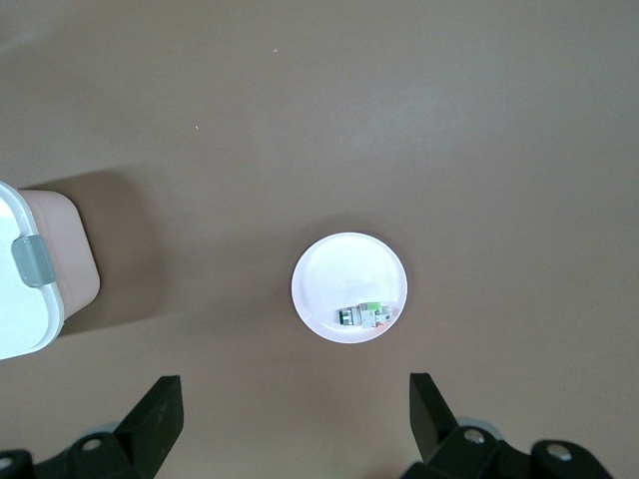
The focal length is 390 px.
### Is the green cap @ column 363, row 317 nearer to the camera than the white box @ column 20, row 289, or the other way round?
the white box

